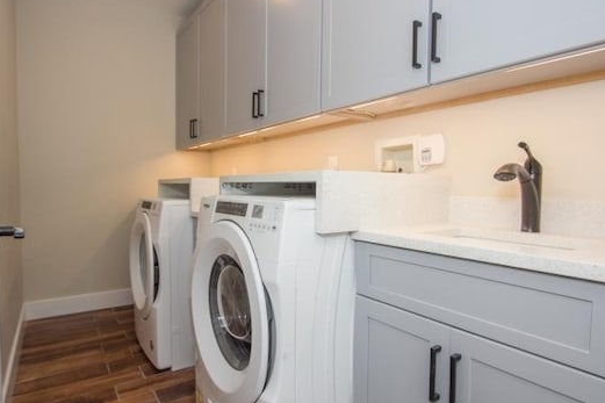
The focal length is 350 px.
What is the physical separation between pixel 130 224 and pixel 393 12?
2.71 metres

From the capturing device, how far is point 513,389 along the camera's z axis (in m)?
0.84

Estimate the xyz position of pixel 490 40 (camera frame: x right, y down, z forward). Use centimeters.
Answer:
(54, -46, 101)

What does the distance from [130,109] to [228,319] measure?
2338mm

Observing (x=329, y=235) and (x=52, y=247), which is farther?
(x=52, y=247)

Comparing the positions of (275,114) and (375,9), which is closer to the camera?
(375,9)

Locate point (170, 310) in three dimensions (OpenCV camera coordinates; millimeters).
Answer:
(-764, 628, 2010)

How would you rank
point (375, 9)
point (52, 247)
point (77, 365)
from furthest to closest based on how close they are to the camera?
point (52, 247), point (77, 365), point (375, 9)

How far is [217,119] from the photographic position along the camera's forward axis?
2.47m

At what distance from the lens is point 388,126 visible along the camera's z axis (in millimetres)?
1738

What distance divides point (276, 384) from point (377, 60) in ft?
3.82

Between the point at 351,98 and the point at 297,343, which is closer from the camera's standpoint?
the point at 297,343

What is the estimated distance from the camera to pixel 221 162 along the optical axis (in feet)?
10.8

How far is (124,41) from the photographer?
294 cm

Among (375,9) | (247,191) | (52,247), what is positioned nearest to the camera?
(375,9)

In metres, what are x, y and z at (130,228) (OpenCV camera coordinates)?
(-1.51, 0.23, 3.05)

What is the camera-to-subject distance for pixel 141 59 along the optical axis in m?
3.02

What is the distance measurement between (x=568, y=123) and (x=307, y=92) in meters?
1.01

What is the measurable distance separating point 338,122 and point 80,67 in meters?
2.23

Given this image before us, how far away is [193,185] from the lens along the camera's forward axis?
6.71ft

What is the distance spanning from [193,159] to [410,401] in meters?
2.84

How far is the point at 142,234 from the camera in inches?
91.0

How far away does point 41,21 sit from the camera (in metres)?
2.60
